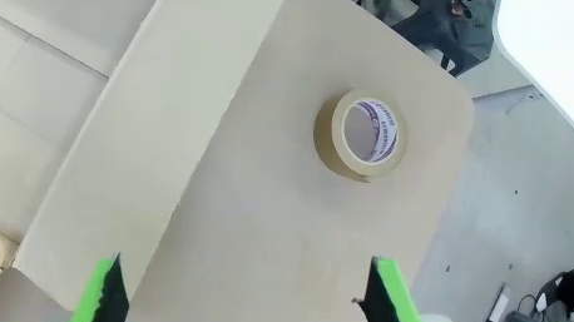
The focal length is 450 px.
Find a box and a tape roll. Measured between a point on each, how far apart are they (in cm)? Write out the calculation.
Box: pixel (29, 73), depth ≈ 48.9 cm
Tape roll: pixel (361, 129), depth ≈ 57.6 cm
Difference in the image plane ≈ 41.7 cm
Depth difference = 57.6 − 48.9 = 8.7 cm
Straight-line distance = √(difference in the image plane² + depth difference²) = √(41.7² + 8.7²) = 42.6 cm
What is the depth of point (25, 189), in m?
0.476
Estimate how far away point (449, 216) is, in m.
1.695
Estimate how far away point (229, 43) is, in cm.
38.1
